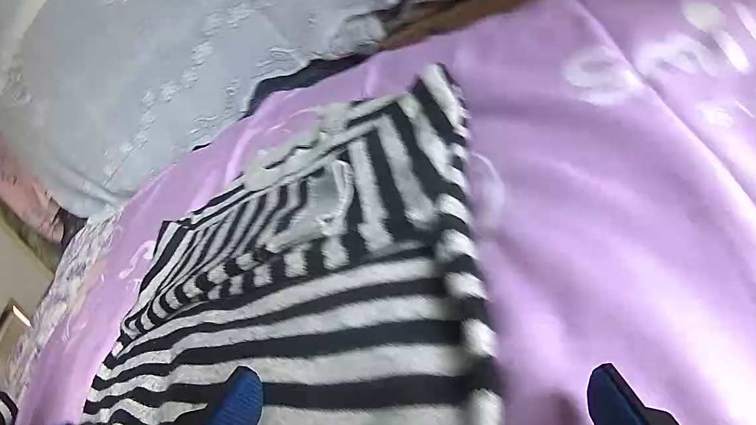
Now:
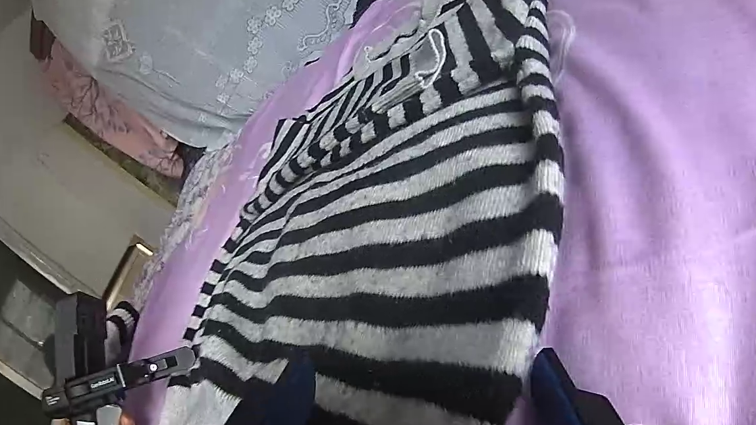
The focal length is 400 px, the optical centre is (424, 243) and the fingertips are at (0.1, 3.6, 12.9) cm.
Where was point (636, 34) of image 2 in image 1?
[572, 202]
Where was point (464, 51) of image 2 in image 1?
[372, 194]
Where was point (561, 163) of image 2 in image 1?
[498, 394]
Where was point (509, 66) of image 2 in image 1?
[426, 231]
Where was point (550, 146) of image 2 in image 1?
[486, 371]
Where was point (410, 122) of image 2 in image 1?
[311, 277]
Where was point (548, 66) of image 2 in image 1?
[471, 239]
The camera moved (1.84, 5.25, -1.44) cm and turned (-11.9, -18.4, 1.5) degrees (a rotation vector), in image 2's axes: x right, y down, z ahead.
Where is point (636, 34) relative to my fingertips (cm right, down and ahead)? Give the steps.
Same point in image 1: (572, 202)
Lens distortion: too large to triangulate
Estimated depth ≈ 16.0 cm
Right of the camera ≈ 10.7 cm
Down from the camera ≈ -10.5 cm
Offset = (right, down, depth) - fingertips = (10.7, -10.5, 16.0) - (0.1, 3.6, 12.9) = (10.6, -14.1, 3.1) cm
Would the fingertips close on that exact spot? no
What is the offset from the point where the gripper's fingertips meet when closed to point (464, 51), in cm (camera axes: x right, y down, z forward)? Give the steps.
Same point in image 1: (372, 194)
Lens distortion: too large to triangulate
Estimated depth ≈ 26.4 cm
Right of the camera ≈ 2.9 cm
Down from the camera ≈ -13.9 cm
Offset = (right, down, depth) - fingertips = (2.9, -13.9, 26.4) - (0.1, 3.6, 12.9) = (2.8, -17.5, 13.5) cm
Would the fingertips close on that exact spot? no
